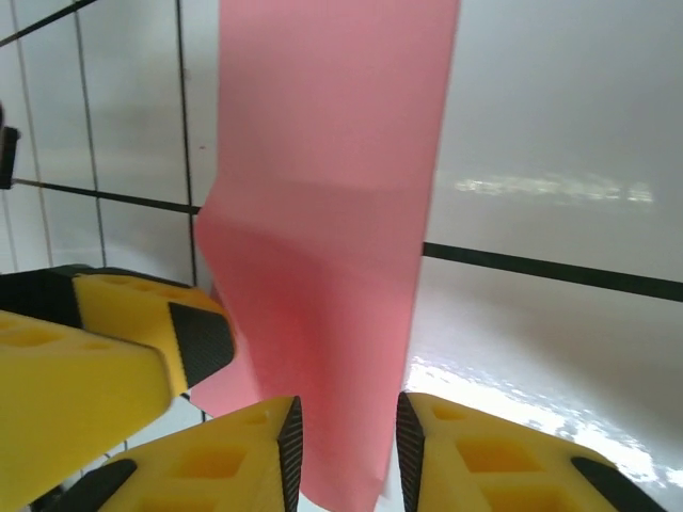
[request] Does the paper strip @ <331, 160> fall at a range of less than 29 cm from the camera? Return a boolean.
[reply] True
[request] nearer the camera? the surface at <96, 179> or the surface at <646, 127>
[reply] The surface at <646, 127>
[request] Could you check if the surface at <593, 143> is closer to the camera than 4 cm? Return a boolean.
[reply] False
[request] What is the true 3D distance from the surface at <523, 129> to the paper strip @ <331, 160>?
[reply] 5.8 cm
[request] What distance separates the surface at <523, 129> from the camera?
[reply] 9.7 cm
